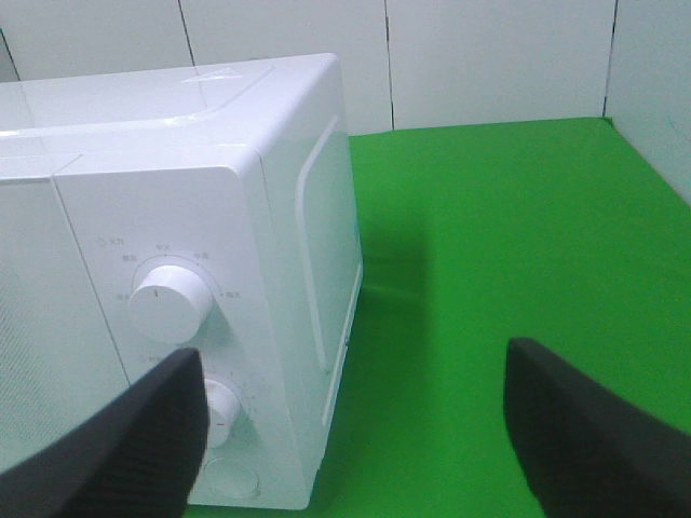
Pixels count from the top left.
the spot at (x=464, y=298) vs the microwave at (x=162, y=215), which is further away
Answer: The spot at (x=464, y=298)
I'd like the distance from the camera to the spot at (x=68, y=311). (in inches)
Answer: ~11.5 in
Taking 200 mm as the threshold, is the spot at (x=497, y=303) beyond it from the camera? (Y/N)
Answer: Y
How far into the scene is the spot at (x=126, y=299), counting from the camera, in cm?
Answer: ~28.2 cm
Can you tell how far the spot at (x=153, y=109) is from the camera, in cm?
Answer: ~33.8 cm
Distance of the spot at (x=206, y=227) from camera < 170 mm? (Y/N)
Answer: N
